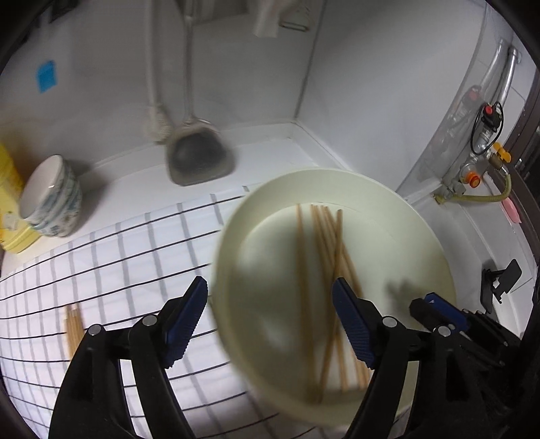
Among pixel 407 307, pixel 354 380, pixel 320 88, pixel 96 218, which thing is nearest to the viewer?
pixel 354 380

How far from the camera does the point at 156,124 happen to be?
0.259m

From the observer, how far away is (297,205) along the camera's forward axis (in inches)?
10.88

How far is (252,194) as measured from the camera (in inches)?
8.13

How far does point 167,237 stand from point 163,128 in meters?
0.175

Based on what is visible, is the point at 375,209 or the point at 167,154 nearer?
the point at 167,154

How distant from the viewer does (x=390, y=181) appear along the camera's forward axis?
0.860ft

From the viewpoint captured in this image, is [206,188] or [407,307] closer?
[407,307]

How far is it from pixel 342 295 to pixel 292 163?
0.320 meters

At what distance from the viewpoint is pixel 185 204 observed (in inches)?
10.18

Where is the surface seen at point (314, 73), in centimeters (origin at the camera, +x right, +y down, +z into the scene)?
(8.3, -28.7, 30.7)

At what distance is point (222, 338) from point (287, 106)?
408 mm

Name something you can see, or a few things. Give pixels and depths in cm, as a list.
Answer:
- checked cloth [111, 257]: 21.1 cm

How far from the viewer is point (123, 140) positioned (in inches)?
10.24

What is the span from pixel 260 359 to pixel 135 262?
0.609ft

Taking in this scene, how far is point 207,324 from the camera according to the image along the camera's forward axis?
198mm

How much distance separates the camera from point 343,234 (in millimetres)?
264

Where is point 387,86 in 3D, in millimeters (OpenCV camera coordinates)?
(161, -191, 202)
